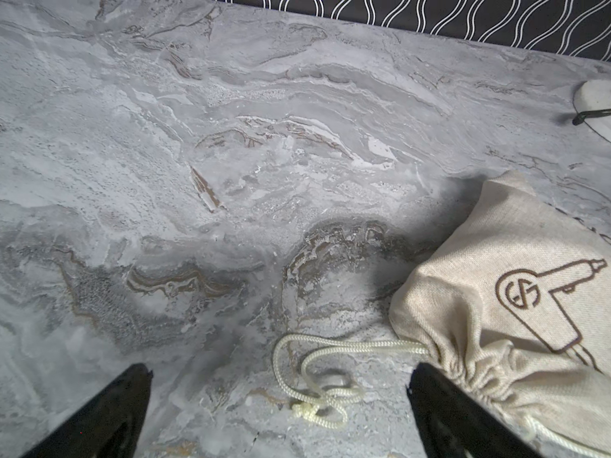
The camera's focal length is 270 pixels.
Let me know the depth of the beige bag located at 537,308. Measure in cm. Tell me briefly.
The camera is separated from the beige bag located at 537,308 by 18.2 centimetres.
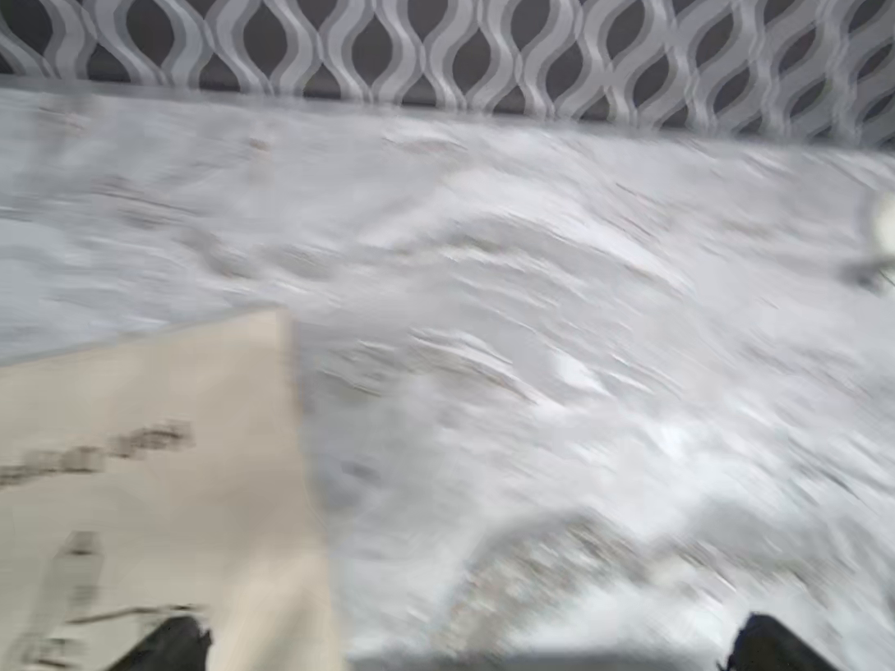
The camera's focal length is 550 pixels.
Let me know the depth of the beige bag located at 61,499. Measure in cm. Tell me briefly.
The camera is separated from the beige bag located at 61,499 by 26.6 centimetres.
